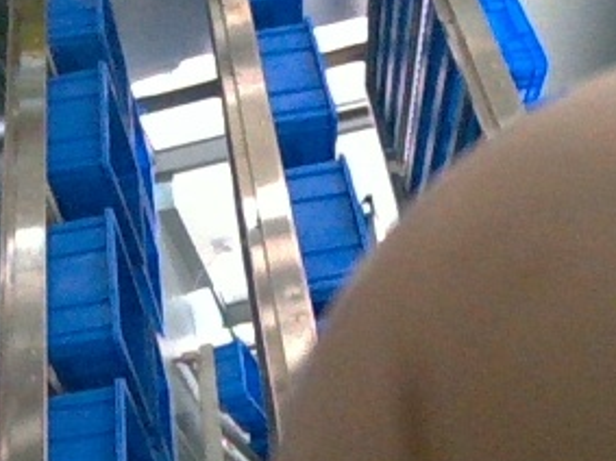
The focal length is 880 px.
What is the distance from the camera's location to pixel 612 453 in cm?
6.3

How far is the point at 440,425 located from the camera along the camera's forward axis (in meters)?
0.073

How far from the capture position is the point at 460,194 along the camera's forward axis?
0.278ft

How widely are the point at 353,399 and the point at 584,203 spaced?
2.7 cm

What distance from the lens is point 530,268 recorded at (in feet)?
0.240

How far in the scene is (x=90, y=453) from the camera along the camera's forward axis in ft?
5.476

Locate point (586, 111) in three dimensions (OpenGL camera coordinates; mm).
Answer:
(26, 11, -81)

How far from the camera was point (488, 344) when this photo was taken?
2.86 inches

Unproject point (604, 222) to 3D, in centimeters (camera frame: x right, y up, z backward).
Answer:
(2.4, 0.1, -7.1)

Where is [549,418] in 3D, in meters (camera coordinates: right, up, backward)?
(0.018, -0.014, -0.066)

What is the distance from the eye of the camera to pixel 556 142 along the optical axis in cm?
8.1

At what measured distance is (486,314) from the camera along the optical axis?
7.4 cm

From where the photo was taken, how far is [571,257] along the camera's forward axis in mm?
71
